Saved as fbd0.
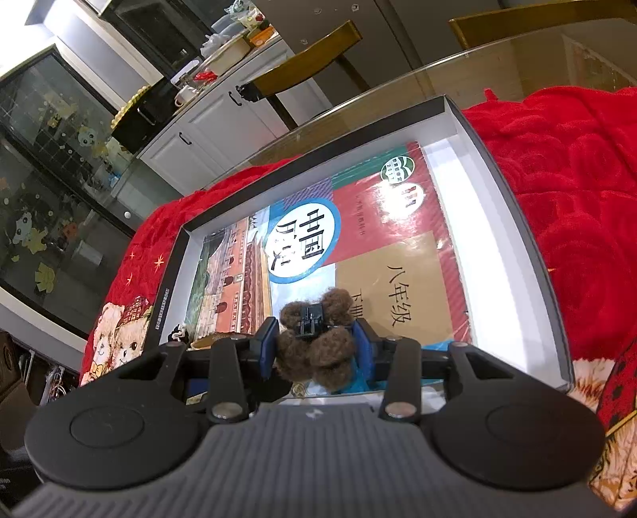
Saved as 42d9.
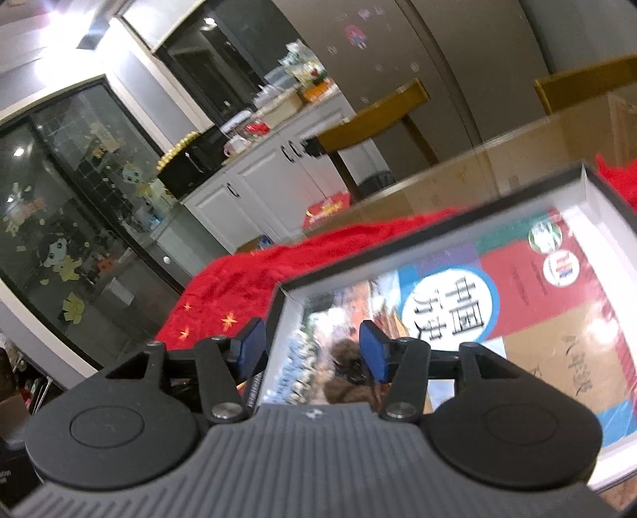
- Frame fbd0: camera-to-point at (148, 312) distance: 15 inches
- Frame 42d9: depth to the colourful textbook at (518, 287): 7 inches
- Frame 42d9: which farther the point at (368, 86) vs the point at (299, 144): The point at (299, 144)
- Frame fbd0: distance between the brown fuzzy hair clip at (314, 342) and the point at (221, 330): 6 inches
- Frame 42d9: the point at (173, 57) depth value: 68 inches
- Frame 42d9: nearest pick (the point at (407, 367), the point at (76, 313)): The point at (407, 367)
